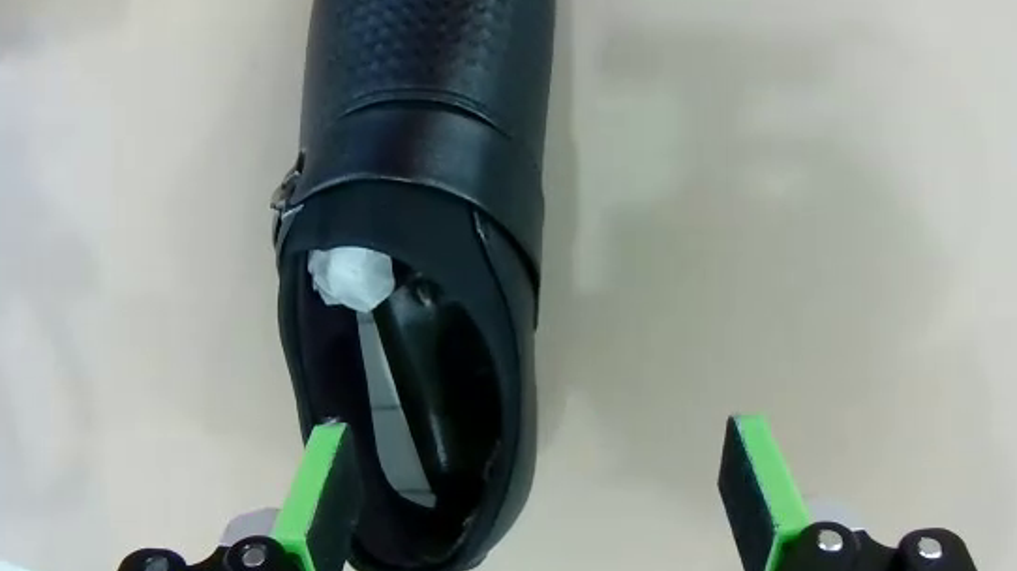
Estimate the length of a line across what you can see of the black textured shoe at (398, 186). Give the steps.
Physical size ~ 7.2 cm
Edges: (285, 182), (541, 193)
Size in the image = sqrt((541 - 285)**2 + (193 - 182)**2) = 256 px
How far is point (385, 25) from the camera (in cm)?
18.1
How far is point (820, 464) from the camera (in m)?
0.25
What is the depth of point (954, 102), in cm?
21.9
